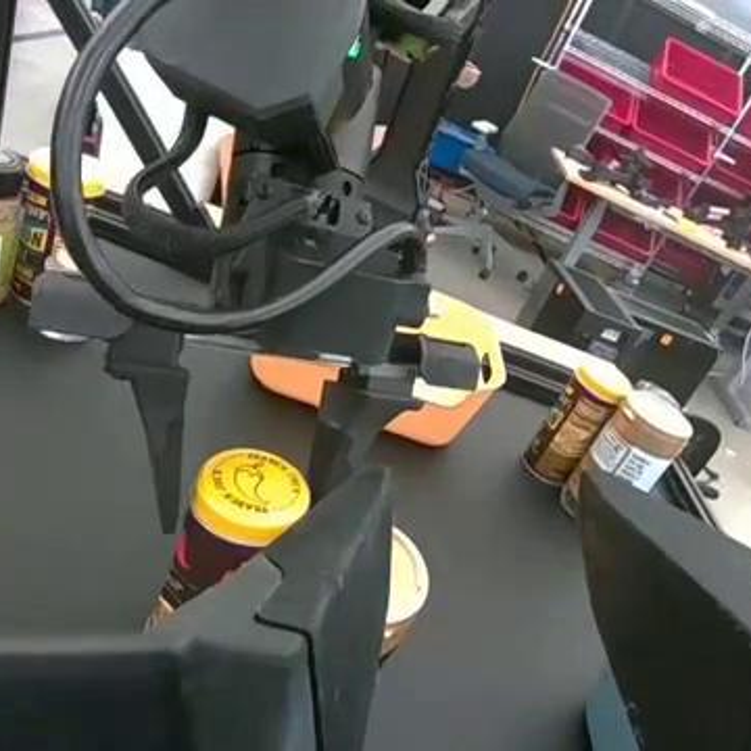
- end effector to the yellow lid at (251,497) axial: 15.0 centimeters.
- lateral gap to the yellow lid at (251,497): Left 8.0 centimeters.
